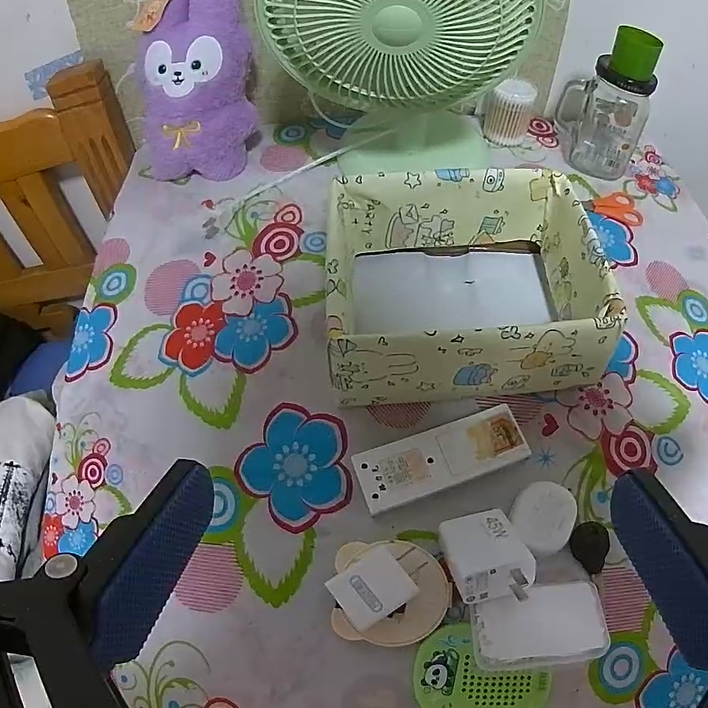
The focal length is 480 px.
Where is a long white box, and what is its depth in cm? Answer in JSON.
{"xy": [441, 460], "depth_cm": 32.6}
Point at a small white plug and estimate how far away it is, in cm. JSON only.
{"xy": [370, 590], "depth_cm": 26.0}
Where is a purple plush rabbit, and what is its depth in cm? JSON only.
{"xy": [196, 83], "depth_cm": 41.6}
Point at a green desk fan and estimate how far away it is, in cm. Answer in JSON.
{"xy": [397, 13], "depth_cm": 28.4}
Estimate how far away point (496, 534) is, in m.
0.283
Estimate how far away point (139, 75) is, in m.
0.418
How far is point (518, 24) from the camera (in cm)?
30.6
